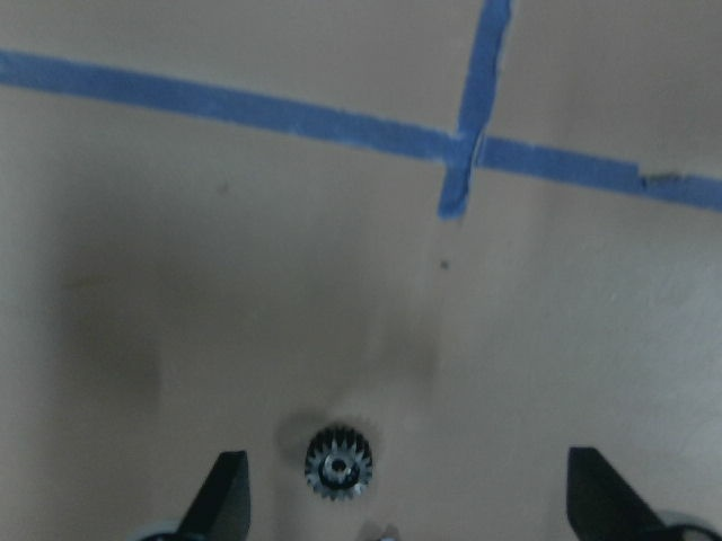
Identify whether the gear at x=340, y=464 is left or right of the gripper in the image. left
